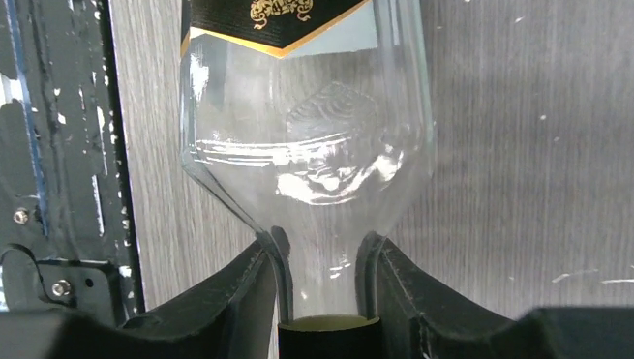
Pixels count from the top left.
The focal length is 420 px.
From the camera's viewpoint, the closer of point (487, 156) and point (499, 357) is point (499, 357).
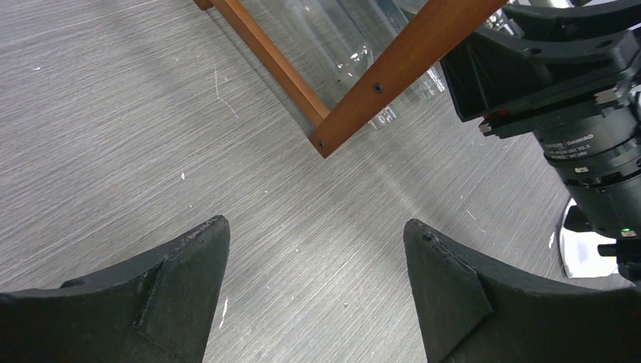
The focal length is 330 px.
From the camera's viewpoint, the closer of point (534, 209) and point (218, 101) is point (218, 101).
